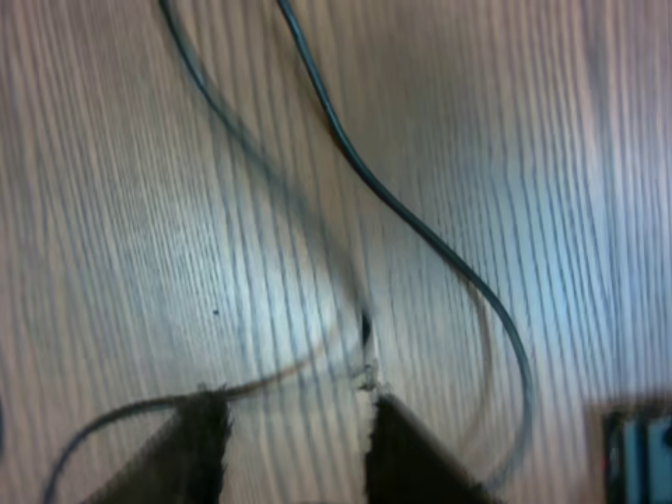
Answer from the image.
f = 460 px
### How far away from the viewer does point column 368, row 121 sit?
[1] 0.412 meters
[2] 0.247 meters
2

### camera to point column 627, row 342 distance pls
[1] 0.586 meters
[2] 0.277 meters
2

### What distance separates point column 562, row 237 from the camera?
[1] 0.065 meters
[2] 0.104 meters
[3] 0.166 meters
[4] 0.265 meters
4

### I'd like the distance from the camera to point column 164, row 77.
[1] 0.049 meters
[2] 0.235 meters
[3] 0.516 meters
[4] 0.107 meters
2

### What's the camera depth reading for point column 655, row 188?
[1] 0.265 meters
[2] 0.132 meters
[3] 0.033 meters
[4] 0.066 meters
1

